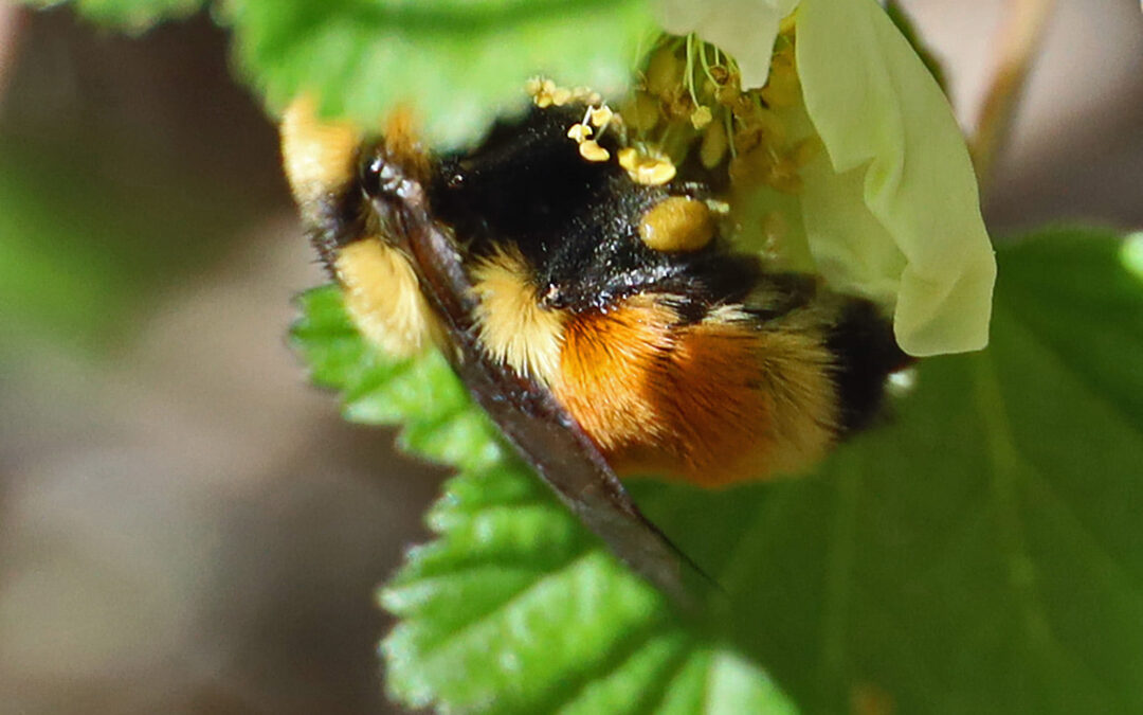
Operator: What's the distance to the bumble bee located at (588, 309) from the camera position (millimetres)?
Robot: 54 mm
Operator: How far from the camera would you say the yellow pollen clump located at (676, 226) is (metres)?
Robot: 0.055 m
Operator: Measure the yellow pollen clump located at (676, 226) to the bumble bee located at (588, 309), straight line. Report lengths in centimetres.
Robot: 0.3 cm
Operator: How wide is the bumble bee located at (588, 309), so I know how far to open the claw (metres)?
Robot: 0.008 m
